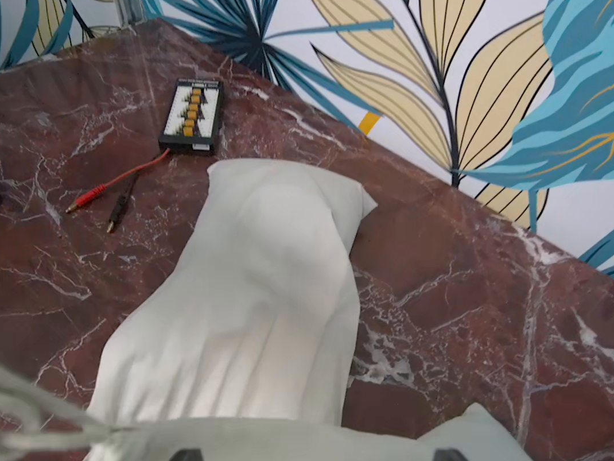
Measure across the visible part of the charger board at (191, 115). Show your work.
Real span ≈ 6.8 cm
Edges: (168, 113), (219, 119)
Span in pixels = √((219 − 168)² + (119 − 113)²) = 51 px
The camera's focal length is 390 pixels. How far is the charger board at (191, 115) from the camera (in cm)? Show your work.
Distance from the camera = focal length × real span ÷ span in pixels = 390 × 6.8 ÷ 51 = 52.0 cm
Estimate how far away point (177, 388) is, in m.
0.260
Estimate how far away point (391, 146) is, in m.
0.554
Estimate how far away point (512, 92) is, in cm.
42.7
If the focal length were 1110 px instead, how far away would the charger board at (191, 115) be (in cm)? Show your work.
Distance from the camera = focal length × real span ÷ span in pixels = 1110 × 6.8 ÷ 51 = 148.0 cm
